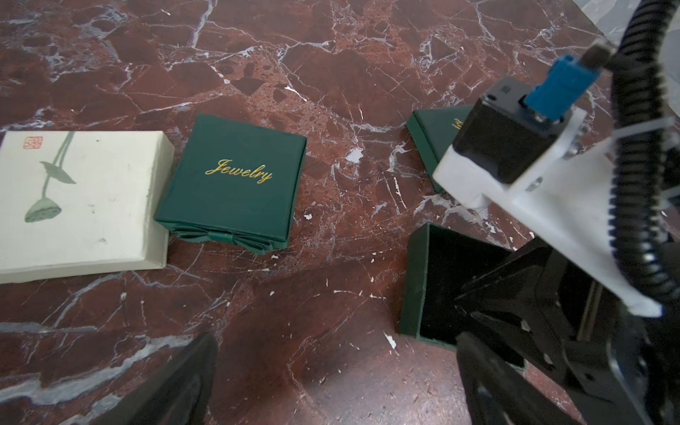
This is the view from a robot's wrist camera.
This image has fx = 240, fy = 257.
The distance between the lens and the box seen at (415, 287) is 17.8 cm.
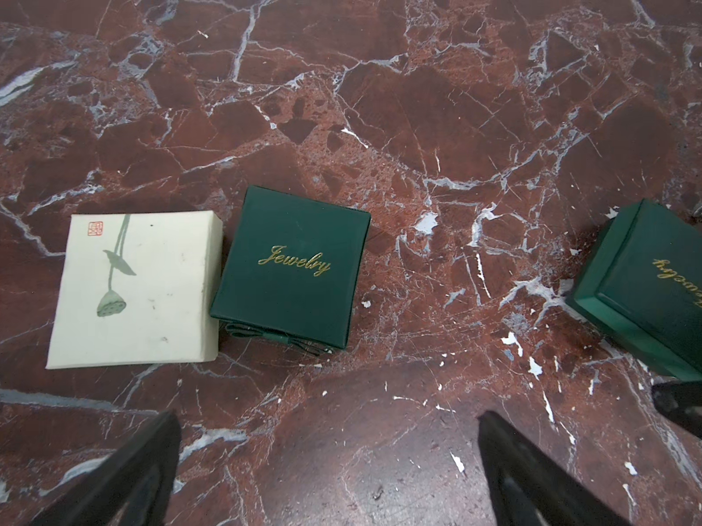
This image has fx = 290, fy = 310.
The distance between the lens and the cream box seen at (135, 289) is 16.9 cm.
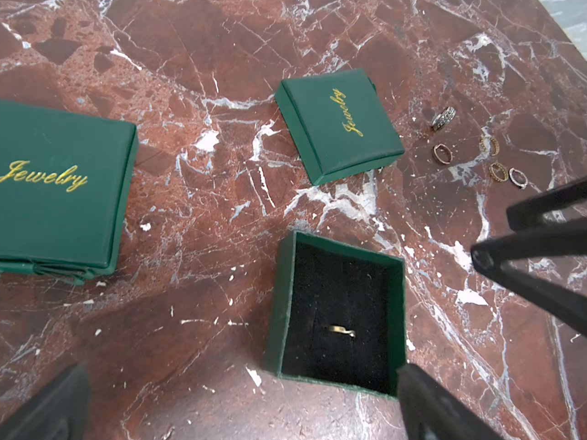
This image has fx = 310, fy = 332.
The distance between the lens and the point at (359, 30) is 33.8 cm.
